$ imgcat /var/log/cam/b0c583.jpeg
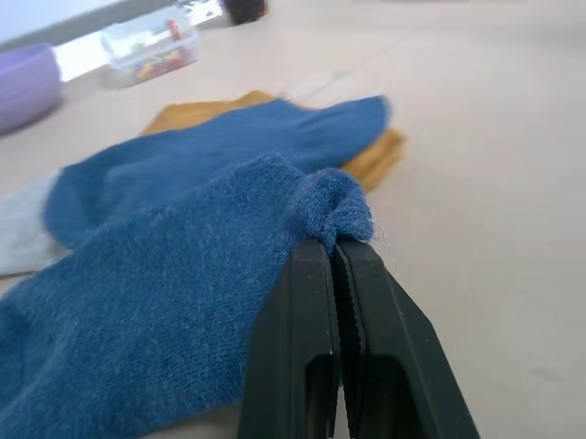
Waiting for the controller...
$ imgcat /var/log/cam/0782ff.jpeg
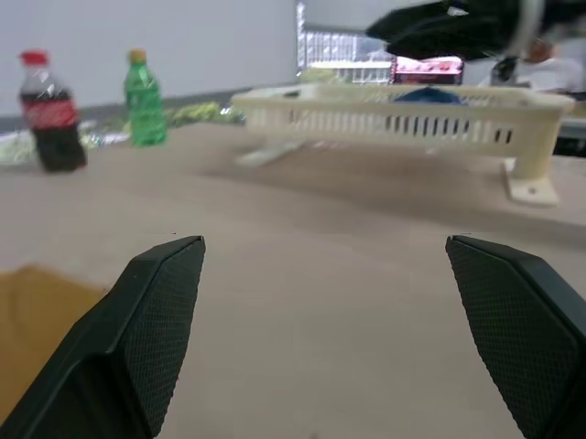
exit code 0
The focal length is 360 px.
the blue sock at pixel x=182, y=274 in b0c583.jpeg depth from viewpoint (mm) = 116
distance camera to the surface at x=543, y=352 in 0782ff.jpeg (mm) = 63
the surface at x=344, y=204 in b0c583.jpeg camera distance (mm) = 100
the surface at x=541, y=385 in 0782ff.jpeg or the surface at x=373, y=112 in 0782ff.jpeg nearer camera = surface at x=541, y=385 in 0782ff.jpeg
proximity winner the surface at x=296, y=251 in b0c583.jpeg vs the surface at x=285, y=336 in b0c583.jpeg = surface at x=285, y=336 in b0c583.jpeg
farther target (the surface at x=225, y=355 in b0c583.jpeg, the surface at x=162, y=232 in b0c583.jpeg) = surface at x=162, y=232 in b0c583.jpeg
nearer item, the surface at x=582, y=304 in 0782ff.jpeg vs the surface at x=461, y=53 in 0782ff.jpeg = surface at x=582, y=304 in 0782ff.jpeg
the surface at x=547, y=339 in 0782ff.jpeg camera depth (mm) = 63
